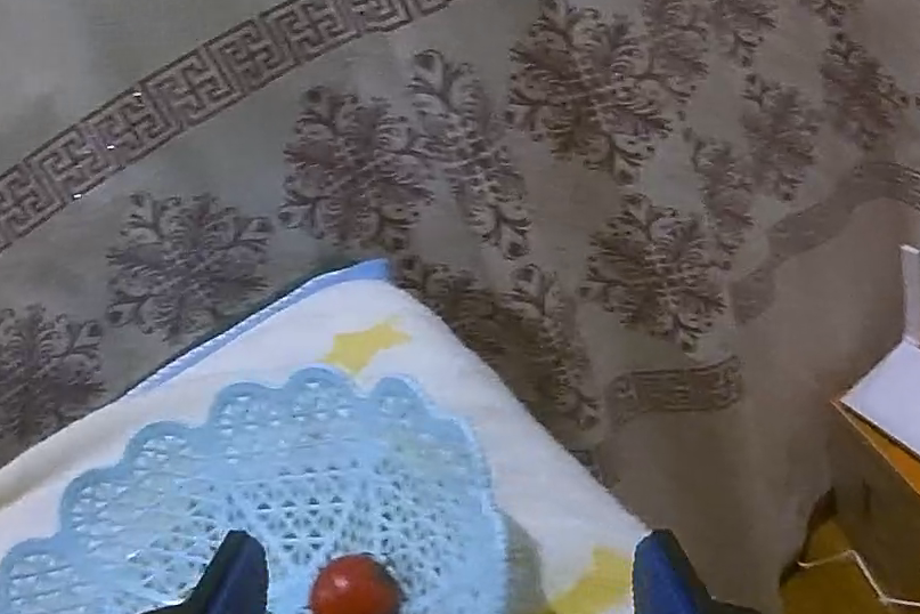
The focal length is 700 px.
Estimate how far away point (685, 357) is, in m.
0.57
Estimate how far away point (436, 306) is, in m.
0.58
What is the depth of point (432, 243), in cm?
55.7
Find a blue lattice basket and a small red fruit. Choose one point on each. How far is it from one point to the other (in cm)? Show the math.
Blue lattice basket: at (322, 466), depth ≈ 25.5 cm
Small red fruit: at (352, 589), depth ≈ 20.5 cm
Offset across the image ≈ 3.6 cm
Depth offset = 25.5 - 20.5 = 5.0 cm
Distance = sqrt(offset across the image^2 + depth offset^2) = sqrt(3.6^2 + 5.0^2) = 6.2 cm
